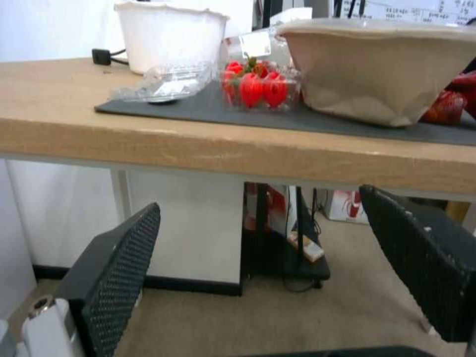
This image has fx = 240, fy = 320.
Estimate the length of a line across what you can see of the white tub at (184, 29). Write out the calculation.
True span ~ 18.7 cm
Opposite edges: (124, 39), (225, 23)
Span in pixels = sqrt((225 - 124)**2 + (39 - 23)**2) = 102 px
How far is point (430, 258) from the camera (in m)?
0.07
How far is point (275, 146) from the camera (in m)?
0.18
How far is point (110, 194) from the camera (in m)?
0.93
